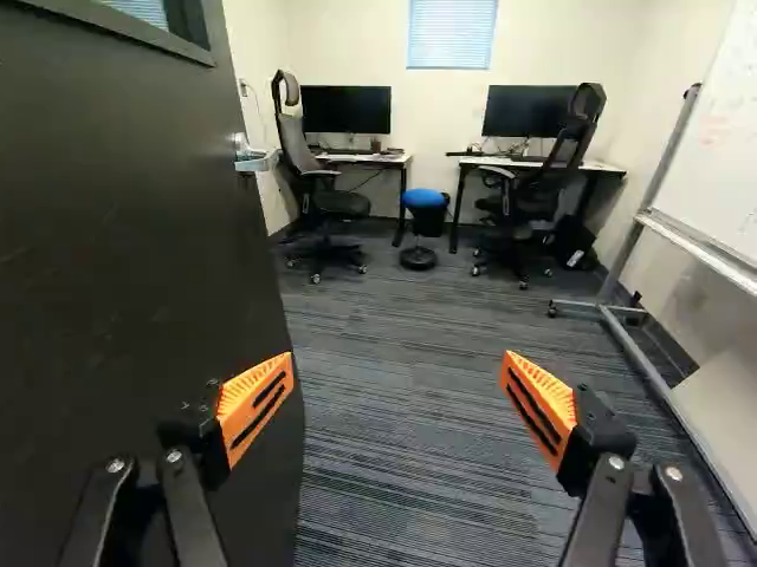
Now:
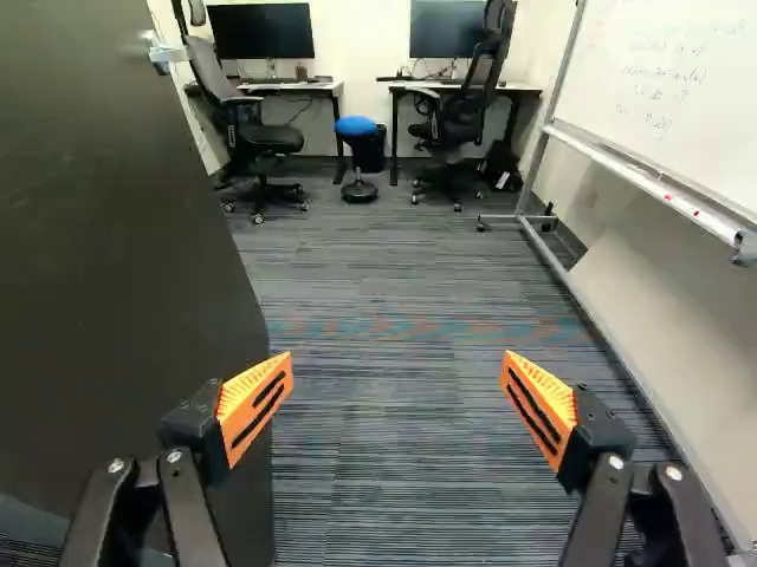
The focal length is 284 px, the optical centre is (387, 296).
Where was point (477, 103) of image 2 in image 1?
[555, 184]
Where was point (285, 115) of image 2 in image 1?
[356, 180]
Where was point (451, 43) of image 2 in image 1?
[524, 122]
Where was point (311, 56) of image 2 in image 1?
[387, 132]
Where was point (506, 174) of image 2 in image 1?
[580, 252]
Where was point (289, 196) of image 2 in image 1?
[348, 257]
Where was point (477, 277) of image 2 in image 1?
hidden
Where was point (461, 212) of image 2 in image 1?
[527, 290]
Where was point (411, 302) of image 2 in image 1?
[470, 403]
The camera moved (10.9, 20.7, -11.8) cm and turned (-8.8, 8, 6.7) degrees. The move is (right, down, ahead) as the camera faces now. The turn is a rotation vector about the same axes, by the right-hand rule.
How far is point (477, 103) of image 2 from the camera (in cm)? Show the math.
Match in image 1: (555, 184)
Lens distortion: small
Without the rotation = (555, 184) rotated by (8.8, -8, -6.7) degrees = (500, 123)
Disparity in x = 500 - 477 = 23 px
Pixels from centre = 500 - 387 = 113 px
Depth = (focal length * move right - pixels from centre * move ahead) / disparity = (284 * 10.9 - 113 * (-11.8)) / 23 = (3095.6 - (-1333.4)) / 23 = 4429 / 23 = 192.6 cm
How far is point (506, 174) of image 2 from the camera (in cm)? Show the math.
Match in image 1: (580, 252)
Lens distortion: small
Without the rotation = (580, 252) rotated by (8.8, -8, -6.7) degrees = (525, 192)
Disparity in x = 525 - 506 = 19 px
Pixels from centre = 525 - 387 = 138 px
Depth = (focal length * move right - pixels from centre * move ahead) / disparity = (284 * 10.9 - 138 * (-11.8)) / 19 = (3095.6 - (-1628.4)) / 19 = 4724 / 19 = 248.6 cm
